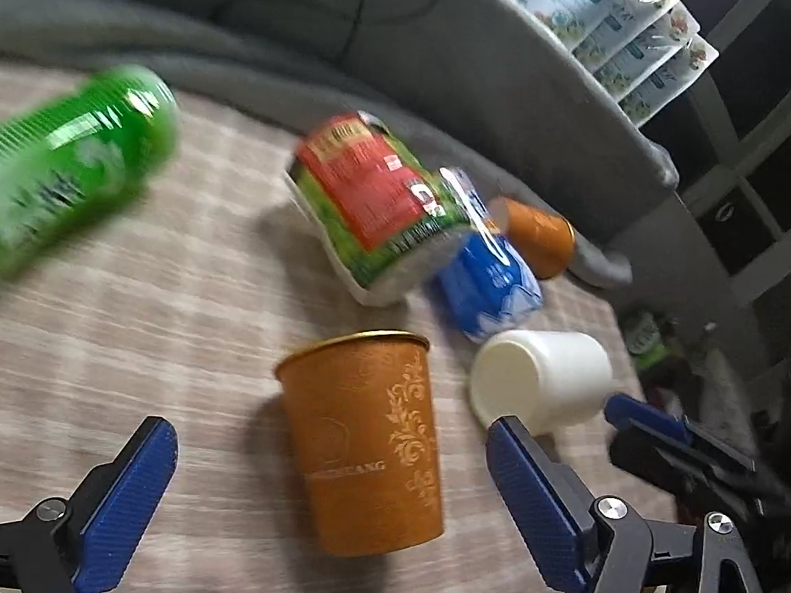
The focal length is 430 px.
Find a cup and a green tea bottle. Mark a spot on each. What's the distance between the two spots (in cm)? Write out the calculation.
Cup: at (358, 400), depth ≈ 15.5 cm
Green tea bottle: at (57, 166), depth ≈ 14.5 cm
Difference in the image plane ≈ 15.5 cm
Depth difference = 15.5 − 14.5 = 1.0 cm
Total distance = √(difference in the image plane² + depth difference²) = √(15.5² + 1.0²) = 15.5 cm
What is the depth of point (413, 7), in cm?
28.6
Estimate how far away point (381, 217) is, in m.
0.217
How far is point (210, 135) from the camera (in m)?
0.281
